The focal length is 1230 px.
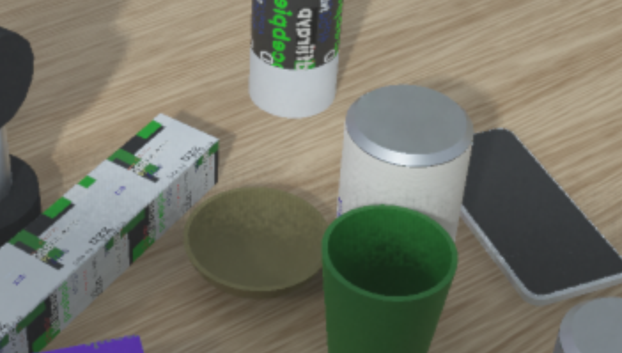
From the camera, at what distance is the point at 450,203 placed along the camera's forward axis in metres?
0.645

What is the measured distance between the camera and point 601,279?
28.39 inches

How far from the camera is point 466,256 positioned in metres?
0.740

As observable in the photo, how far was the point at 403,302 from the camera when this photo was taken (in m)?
0.583

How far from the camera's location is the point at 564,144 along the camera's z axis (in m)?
0.824

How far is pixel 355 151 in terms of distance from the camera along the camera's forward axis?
24.82 inches

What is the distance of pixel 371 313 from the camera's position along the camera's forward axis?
0.590m
